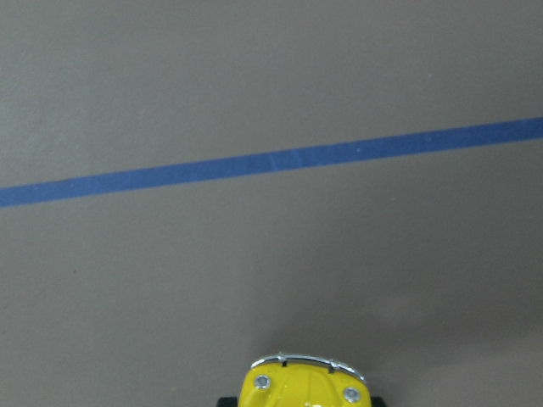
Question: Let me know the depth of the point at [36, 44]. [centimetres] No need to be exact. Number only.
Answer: 22

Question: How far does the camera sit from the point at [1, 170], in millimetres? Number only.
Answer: 203

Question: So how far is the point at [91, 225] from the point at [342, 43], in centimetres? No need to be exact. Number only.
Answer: 15

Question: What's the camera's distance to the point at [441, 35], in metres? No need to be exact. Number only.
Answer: 0.20

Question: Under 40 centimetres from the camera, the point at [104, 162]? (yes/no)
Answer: yes

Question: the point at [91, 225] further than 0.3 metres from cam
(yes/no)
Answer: no

